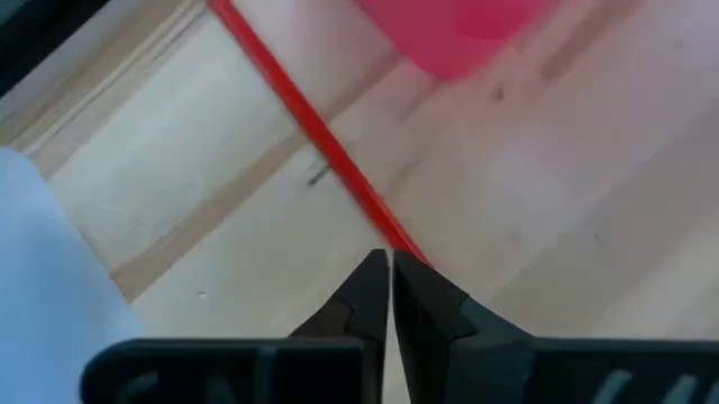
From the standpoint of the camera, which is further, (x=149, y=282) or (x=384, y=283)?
(x=149, y=282)

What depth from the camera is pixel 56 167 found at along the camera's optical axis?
0.139 metres

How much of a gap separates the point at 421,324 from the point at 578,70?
0.391 feet

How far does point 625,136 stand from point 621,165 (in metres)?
0.011

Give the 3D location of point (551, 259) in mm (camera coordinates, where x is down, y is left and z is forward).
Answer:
(20, -69, 132)

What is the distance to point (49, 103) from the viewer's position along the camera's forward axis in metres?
0.140

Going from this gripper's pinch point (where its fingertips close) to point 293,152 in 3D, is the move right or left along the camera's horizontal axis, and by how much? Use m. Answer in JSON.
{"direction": "left", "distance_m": 0.036}

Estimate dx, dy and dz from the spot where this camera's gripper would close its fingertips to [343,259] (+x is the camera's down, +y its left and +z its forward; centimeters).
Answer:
(0.1, 1.7, 2.5)

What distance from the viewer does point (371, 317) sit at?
0.213ft

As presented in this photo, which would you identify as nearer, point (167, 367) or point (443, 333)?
point (167, 367)

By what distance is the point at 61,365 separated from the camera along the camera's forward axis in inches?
5.34

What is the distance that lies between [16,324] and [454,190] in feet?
0.567

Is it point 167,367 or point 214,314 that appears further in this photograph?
point 214,314

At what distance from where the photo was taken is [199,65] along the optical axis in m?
0.139

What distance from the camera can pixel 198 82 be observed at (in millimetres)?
139

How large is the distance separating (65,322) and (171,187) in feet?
0.213

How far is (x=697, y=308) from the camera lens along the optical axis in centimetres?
12.9

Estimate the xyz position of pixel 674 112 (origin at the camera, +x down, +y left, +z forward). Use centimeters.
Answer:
(-3.4, -11.5, 13.2)

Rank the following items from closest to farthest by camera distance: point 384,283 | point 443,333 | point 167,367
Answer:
point 167,367 → point 443,333 → point 384,283

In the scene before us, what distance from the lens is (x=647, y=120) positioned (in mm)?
133

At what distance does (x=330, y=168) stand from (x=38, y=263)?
11.7 centimetres

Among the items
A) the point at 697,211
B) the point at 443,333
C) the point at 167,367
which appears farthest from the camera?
the point at 697,211

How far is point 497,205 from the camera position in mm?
133

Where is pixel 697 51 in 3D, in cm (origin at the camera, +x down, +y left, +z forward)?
(-5.7, -12.4, 13.3)

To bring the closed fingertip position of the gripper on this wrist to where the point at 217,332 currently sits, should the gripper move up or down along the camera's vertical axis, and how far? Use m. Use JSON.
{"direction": "down", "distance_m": 0.028}

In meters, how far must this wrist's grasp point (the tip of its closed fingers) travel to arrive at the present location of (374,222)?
0.028

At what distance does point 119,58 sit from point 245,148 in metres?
0.062
